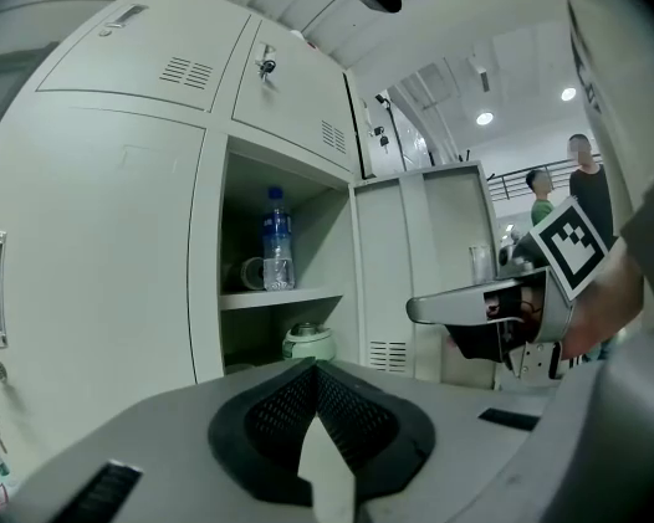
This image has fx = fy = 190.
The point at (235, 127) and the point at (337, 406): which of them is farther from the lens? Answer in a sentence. In terms of distance to the camera, between the point at (235, 127) and the point at (337, 406) the larger belongs to the point at (235, 127).
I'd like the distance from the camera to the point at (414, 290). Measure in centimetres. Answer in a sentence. Judging by eye, the point at (414, 290) is 30 centimeters from the camera.
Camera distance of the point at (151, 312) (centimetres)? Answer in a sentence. Judging by eye, the point at (151, 312) is 13 centimeters from the camera.
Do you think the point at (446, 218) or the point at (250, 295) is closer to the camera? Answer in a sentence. In the depth comparison of the point at (446, 218) and the point at (250, 295), the closer one is the point at (250, 295).
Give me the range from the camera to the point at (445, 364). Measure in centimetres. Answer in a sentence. The camera is separated from the point at (445, 364) by 27 centimeters.
